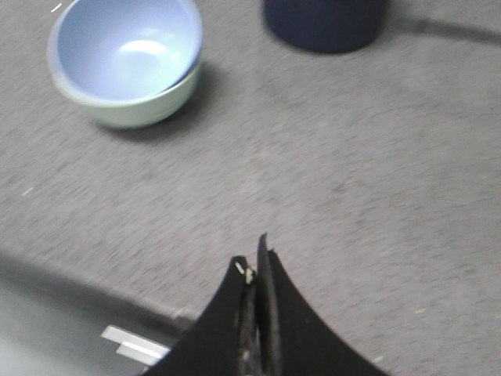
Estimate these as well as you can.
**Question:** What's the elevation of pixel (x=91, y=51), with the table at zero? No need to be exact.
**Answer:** Around 48 mm.

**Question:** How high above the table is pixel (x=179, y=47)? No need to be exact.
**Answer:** Around 43 mm.

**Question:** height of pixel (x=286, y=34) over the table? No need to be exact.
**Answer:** Around 19 mm.

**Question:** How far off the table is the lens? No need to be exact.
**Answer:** Around 280 mm.

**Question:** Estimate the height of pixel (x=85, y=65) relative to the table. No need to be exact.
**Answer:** Around 45 mm.

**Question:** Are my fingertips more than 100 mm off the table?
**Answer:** Yep.

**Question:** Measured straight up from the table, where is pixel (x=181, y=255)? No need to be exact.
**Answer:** Around 0 mm.

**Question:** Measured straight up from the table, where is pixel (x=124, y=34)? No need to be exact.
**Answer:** Around 45 mm.

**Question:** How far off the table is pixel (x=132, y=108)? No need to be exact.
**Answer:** Around 48 mm.

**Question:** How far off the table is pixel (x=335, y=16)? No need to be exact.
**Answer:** Around 54 mm.

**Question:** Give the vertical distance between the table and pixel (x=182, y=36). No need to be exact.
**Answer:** Around 58 mm.

